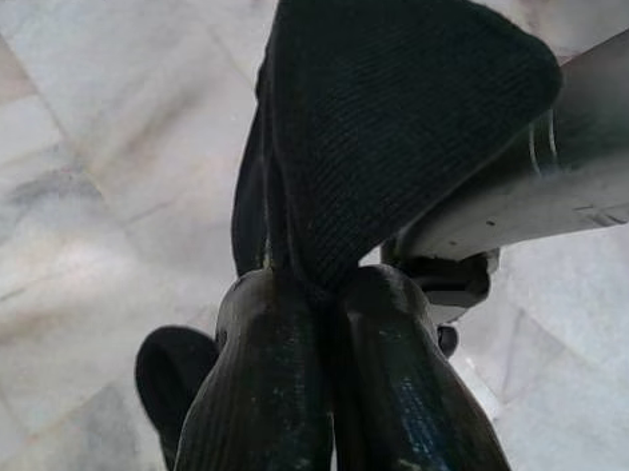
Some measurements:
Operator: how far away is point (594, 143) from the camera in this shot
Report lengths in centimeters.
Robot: I'd estimate 28.0 centimeters.
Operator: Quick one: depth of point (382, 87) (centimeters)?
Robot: Around 9.0 centimeters.
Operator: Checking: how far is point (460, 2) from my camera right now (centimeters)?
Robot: Close to 9.8 centimeters.
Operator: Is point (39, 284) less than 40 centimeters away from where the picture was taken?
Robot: no
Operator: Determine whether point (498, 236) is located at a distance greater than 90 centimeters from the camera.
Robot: no
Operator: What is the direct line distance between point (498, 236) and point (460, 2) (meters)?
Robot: Approximately 0.300 meters.
